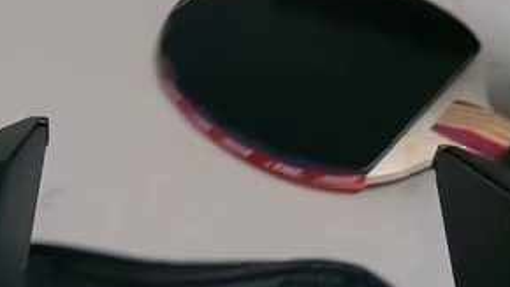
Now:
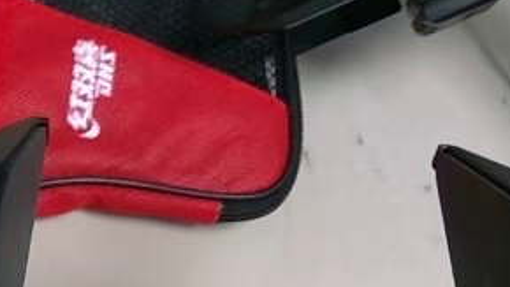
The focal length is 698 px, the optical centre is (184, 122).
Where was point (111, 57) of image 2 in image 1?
out of view
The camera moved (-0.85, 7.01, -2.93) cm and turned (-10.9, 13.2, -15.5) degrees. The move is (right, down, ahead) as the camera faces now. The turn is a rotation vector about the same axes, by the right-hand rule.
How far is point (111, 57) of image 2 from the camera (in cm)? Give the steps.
Match in image 1: out of view, so can't triangulate
Depth ≈ 22.9 cm
